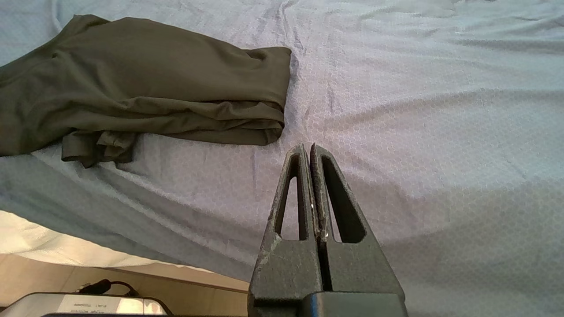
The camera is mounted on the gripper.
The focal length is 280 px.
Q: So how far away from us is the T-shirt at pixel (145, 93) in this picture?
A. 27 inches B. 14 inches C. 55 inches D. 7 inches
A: B
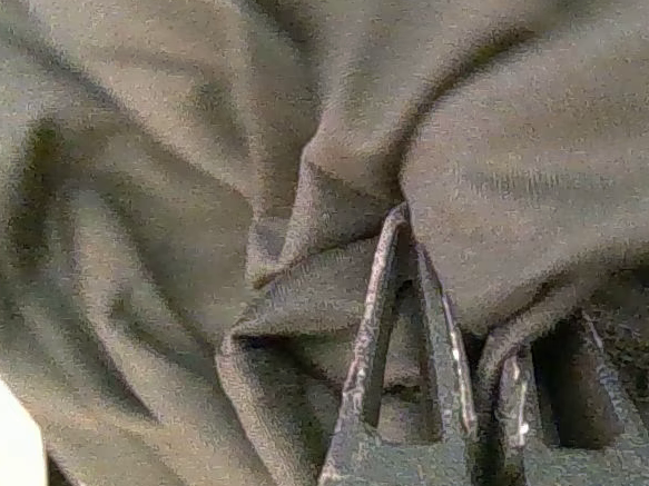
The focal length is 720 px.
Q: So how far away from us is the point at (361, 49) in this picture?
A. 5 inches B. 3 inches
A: A
